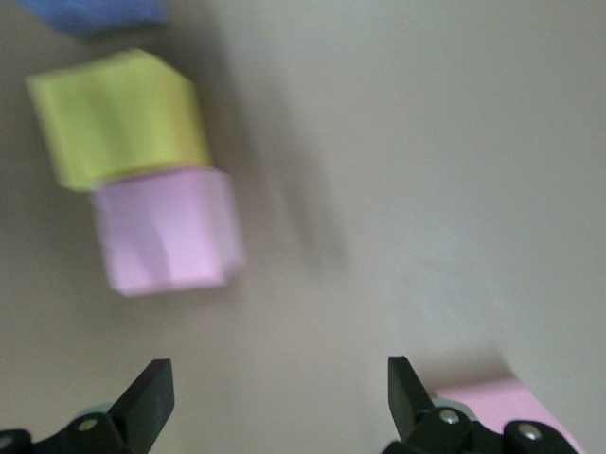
How much left-right adjustment before the fingers are lined up with the pink block at x=499, y=402, in meters? Round it.

0.15 right

In a straight line, how far is the light purple block at x=167, y=224 from the fingertips, in meters? Round it.

0.10

How much approach distance remains between the fingertips and the pink block at x=499, y=402, in meters? Round it.

0.08

The pink block at x=499, y=402 - up or down from the gripper's centerline in the wrist image?

down

